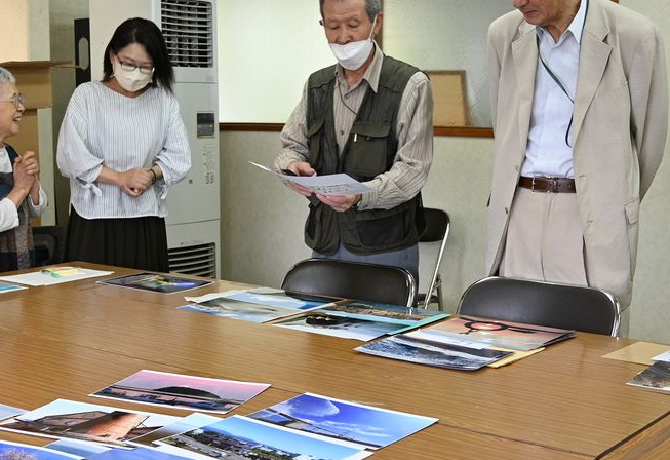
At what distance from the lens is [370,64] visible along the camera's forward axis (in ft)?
11.9

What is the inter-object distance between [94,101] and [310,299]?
1582 mm

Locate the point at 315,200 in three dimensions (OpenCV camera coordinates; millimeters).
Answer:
(-70, -104, 3652)

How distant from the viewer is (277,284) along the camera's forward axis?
6.70 metres

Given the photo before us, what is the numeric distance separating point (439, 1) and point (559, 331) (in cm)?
349

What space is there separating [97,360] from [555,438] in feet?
3.38

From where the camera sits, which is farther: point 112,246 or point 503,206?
point 112,246

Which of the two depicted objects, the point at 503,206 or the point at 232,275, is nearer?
the point at 503,206

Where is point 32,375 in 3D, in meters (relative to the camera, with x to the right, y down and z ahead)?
(-0.64, 0.31, 2.13)

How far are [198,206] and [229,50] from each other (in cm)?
121

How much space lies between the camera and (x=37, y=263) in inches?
167

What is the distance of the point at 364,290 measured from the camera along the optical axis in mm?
3217

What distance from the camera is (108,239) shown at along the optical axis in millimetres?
4138

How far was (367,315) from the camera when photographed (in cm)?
276

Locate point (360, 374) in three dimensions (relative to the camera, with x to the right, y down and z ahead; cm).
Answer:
(5, 31, 217)

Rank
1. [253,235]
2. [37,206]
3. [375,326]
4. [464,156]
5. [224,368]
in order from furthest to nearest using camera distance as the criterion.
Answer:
[253,235] > [464,156] > [37,206] > [375,326] > [224,368]

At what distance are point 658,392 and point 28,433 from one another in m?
1.21

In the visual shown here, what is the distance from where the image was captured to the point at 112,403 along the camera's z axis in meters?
1.93

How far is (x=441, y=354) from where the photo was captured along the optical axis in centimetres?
232

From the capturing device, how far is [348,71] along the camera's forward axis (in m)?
3.66

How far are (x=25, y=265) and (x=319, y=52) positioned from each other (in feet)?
10.2

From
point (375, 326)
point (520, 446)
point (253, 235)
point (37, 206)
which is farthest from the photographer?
point (253, 235)

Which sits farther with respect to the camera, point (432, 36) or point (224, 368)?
point (432, 36)
